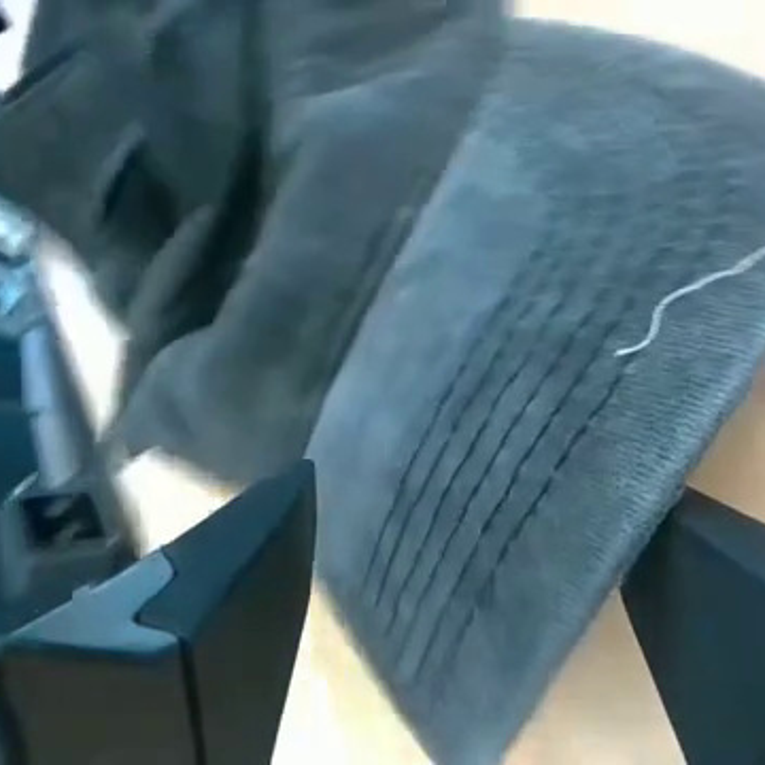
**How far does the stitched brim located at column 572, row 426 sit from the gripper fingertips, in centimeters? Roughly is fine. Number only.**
2

